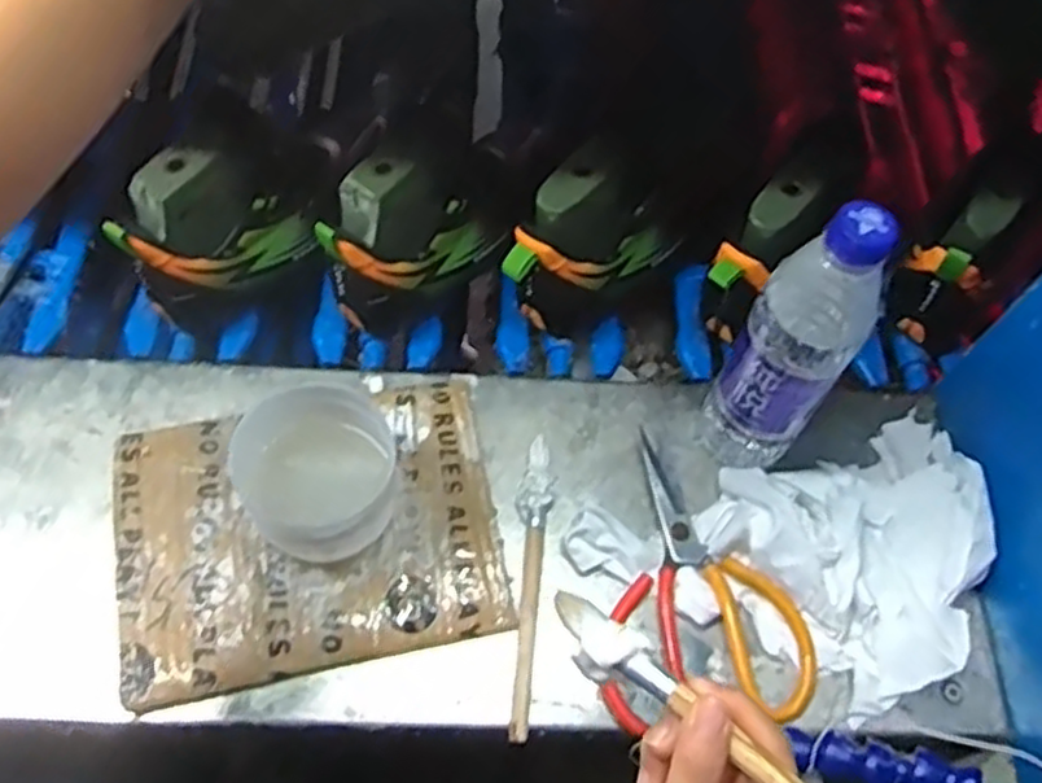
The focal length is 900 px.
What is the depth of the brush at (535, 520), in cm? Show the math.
Edges: (535, 438), (527, 737)
Real size across the view ≈ 18.7 cm
Size in pixels = √((535 − 527)² + (737 − 438)²) = 299 px
Depth = focal length × real size ÷ size in pixels = 900 × 18.7 ÷ 299 = 56.3 cm
